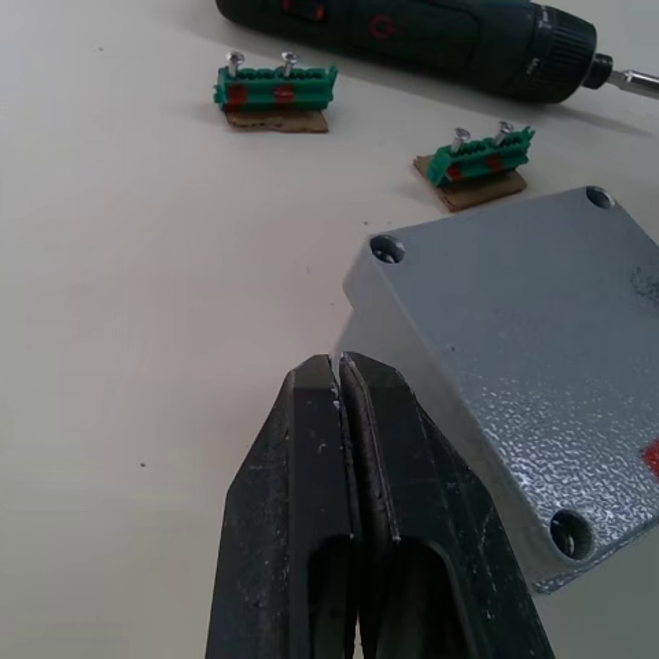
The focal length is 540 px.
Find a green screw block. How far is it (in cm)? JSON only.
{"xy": [478, 158], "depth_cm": 20.6}
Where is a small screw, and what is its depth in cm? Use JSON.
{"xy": [288, 55], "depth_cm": 20.1}
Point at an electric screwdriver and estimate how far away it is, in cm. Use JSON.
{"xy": [518, 48], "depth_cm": 23.3}
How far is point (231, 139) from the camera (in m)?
0.20
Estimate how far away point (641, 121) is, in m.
0.28
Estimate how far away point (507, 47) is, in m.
0.23
